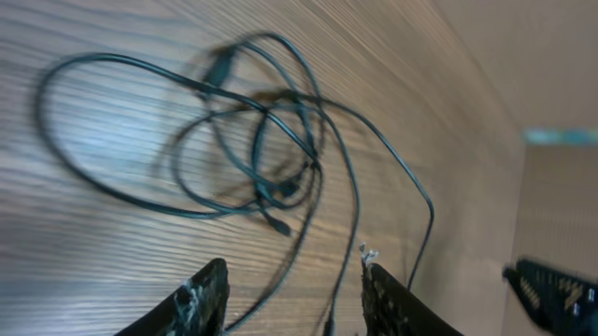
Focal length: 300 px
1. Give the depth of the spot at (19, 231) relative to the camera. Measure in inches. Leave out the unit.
6.7
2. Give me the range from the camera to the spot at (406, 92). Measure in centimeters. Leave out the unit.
43.3
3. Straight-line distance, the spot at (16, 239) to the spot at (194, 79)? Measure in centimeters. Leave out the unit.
14.7
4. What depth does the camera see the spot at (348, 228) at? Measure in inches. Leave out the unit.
14.2
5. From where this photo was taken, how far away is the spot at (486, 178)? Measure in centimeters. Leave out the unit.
67.9
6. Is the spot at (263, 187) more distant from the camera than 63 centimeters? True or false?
False
